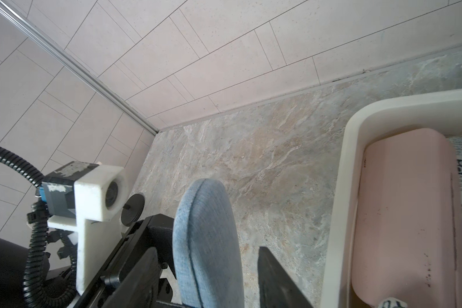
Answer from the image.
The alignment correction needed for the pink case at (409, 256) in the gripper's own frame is 16.8 centimetres right and 6.1 centimetres down.
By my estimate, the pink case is 16.0 centimetres from the camera.
